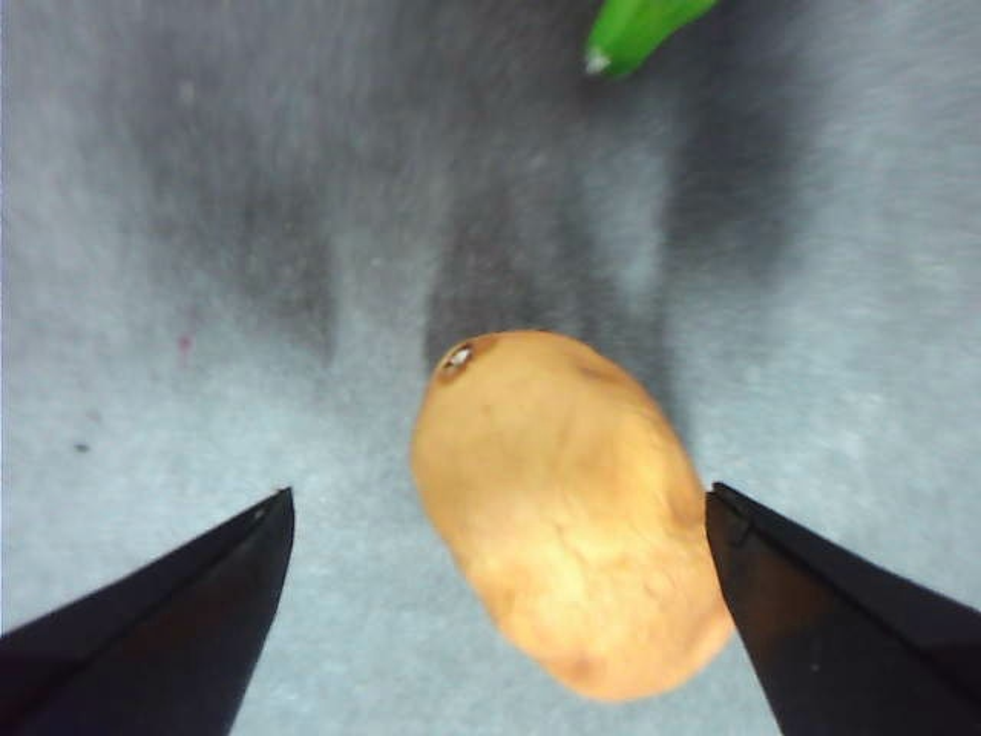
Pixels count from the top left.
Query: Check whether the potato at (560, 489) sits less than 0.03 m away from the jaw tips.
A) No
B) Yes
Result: B
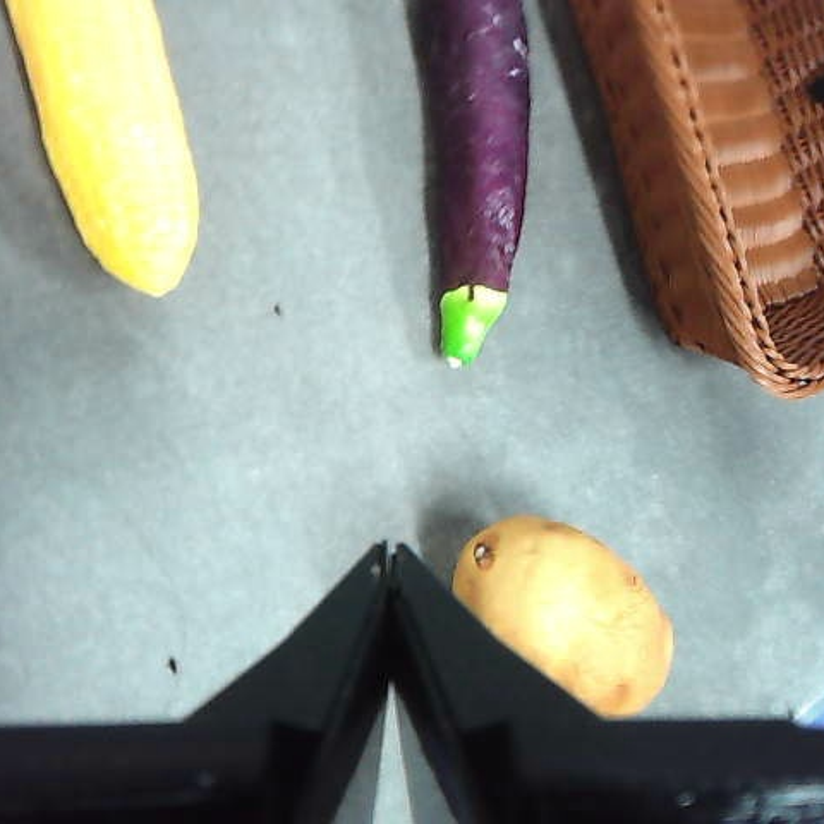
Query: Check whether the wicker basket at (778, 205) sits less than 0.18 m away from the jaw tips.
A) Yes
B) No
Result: B
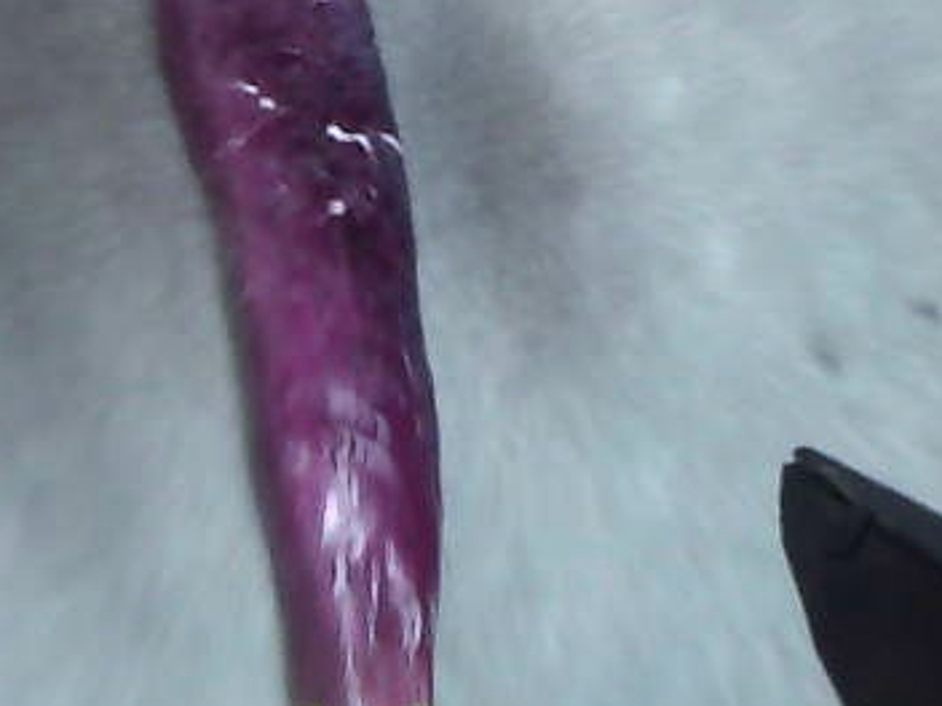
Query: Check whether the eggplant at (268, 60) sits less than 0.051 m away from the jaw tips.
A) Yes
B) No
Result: B
